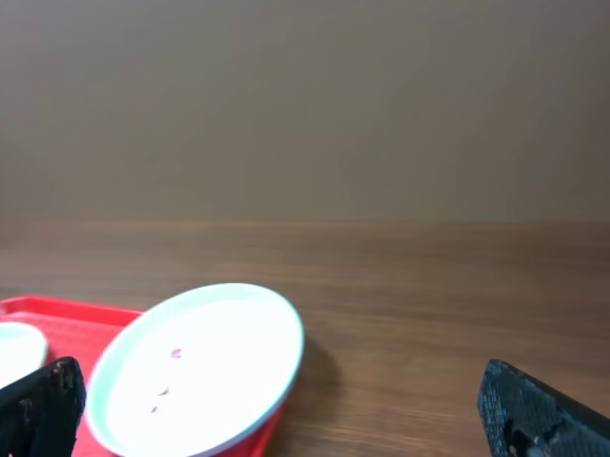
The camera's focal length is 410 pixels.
Tell me which of the spot at (365, 193) and the spot at (287, 338) sits nearer to the lens.
Answer:
spot at (287, 338)
How far away from the viewer does the spot at (273, 437) sit? Give it in metres. Leave out the unit.
Answer:
0.301
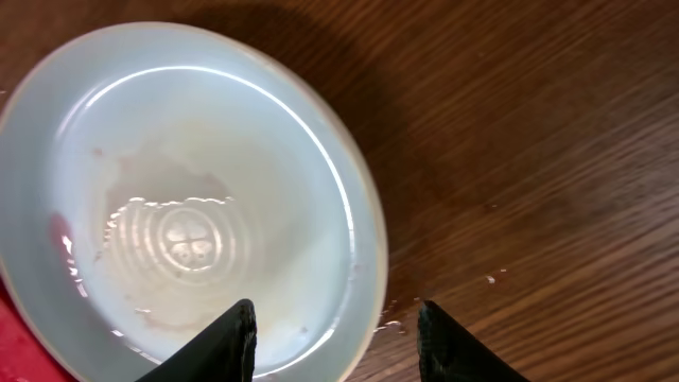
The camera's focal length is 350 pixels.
Tell me which of the spot at (549, 192) and the spot at (300, 223) sits nearer to the lens.
Answer:
spot at (549, 192)
How far away from the viewer does the spot at (329, 276) sit? Give it in metres. Leave out the unit.
Answer:
0.163
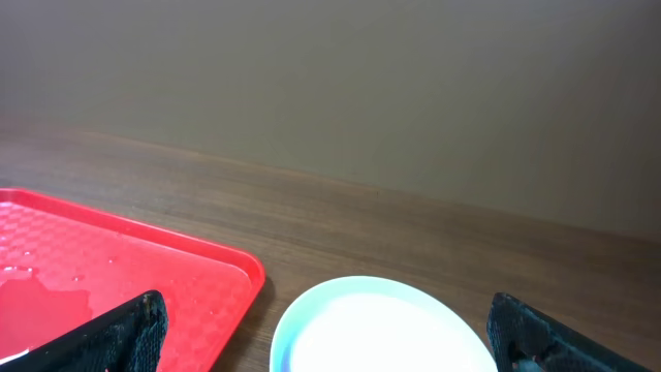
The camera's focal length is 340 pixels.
Tell me which of the spot at (383, 247) and the spot at (72, 250) sits nearer to the lens.
Answer:
spot at (72, 250)
How far away from the viewer does the spot at (27, 100) sit? Give it in metres. Leave out the unit.
Answer:
0.715
